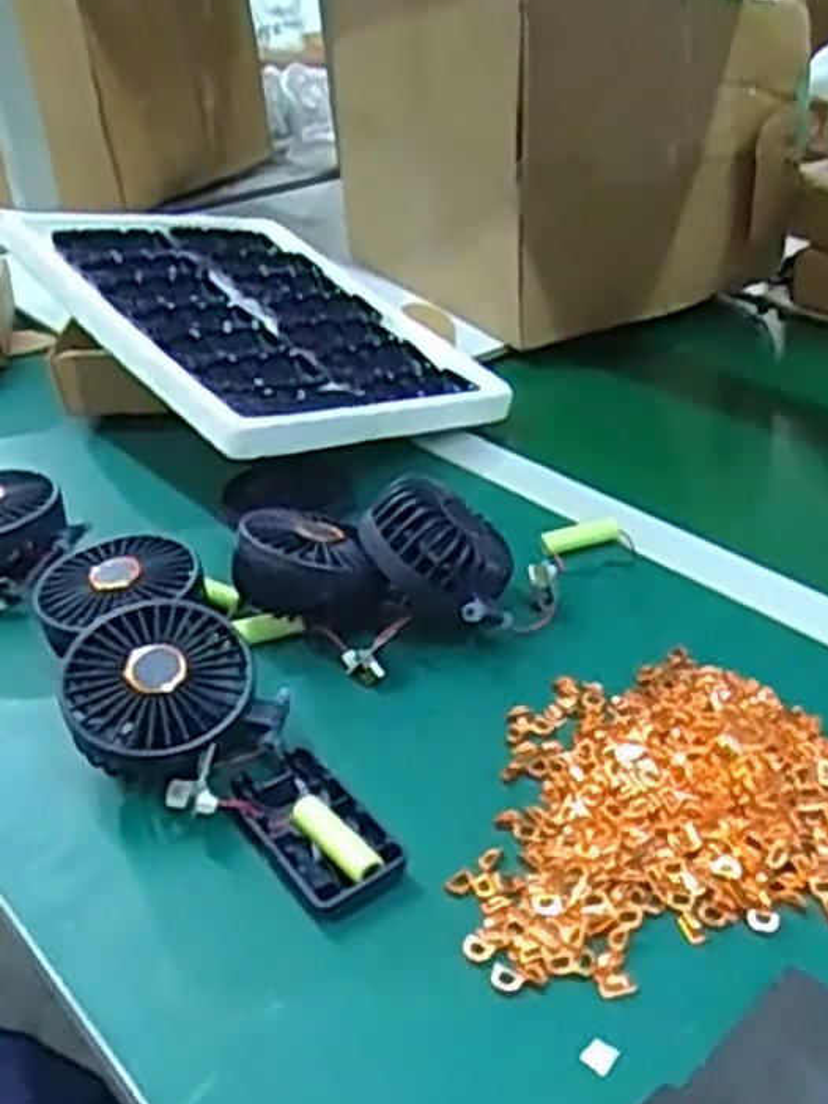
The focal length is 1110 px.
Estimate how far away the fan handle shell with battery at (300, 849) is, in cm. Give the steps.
Edge pixels: (254, 763), (372, 899)
True size ≈ 8.0 cm
Apparent size = √((372 − 254)² + (899 − 763)²) = 180 px
Distance from the camera = focal length × true size ÷ apparent size = 1110 × 8.0 ÷ 180 = 49.3 cm
